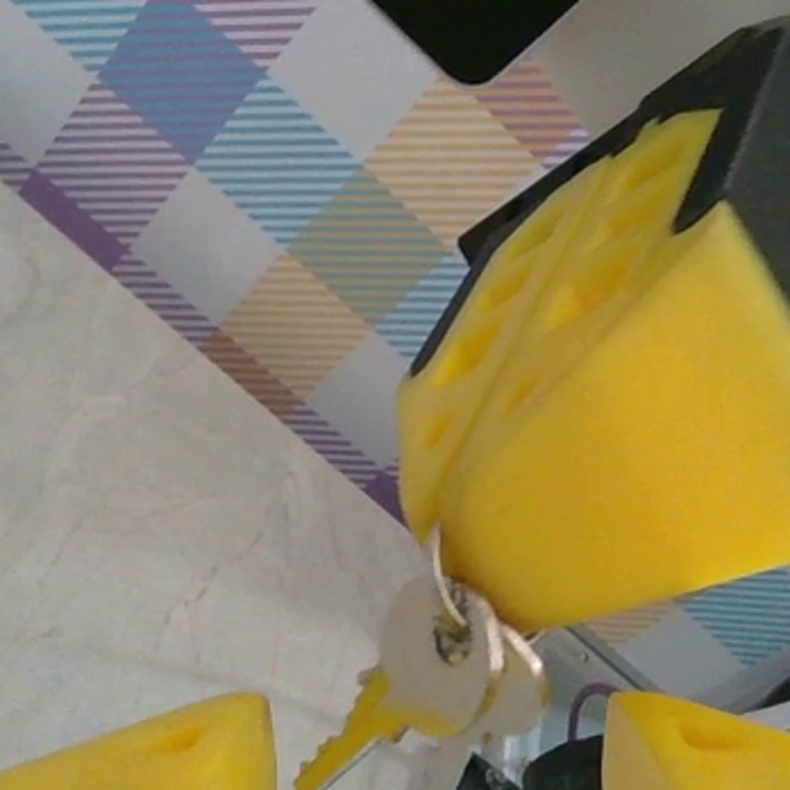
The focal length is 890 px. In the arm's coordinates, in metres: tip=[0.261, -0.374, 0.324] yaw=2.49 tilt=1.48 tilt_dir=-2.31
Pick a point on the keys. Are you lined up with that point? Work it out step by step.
Keys: pixel (441, 684)
Where the gripper would land, going straight down: (439, 739)
Gap right in the image ≈ -0.010 m
Gap up in the image ≈ -0.006 m (as if seen from straight overhead; perspective puts the point's pixel above the landing spot)
Image right, in the arm's axes = (cos(yaw), sin(yaw)) = (cos(2.49), sin(2.49)) = (-0.795, 0.606)
Image up, in the arm's axes = (-sin(yaw), cos(yaw)) = (-0.606, -0.795)
Move = gap right * image right + gap up * image up = -0.010 * (-0.795, 0.606) + (-0.006) * (-0.606, -0.795) = (0.012, -0.001) m
Goal = tip + move = (0.261, -0.374) + (0.012, -0.001) = (0.273, -0.375) m
Length of the move = sqrt(0.012^2 + (-0.001)^2) = 0.012 m
Lined up (within 0.02 m)? 0.012 < 0.02, so yes
